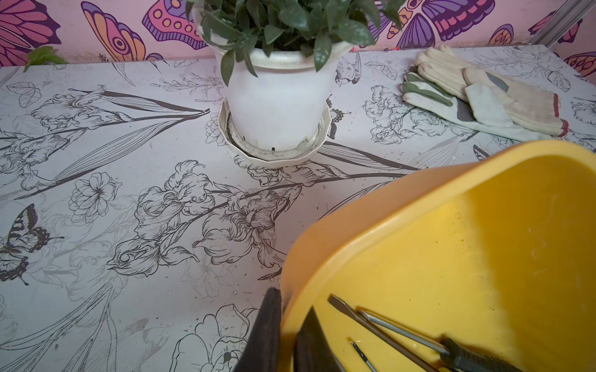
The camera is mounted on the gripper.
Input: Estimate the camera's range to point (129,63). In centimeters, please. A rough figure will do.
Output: 37 centimeters
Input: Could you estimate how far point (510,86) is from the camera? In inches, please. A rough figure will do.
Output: 15 inches
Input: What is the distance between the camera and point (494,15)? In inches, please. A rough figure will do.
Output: 18 inches
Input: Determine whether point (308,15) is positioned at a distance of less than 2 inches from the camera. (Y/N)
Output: N
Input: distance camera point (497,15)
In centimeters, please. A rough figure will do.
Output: 46 centimeters
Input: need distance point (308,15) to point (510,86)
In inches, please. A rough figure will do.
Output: 18 inches
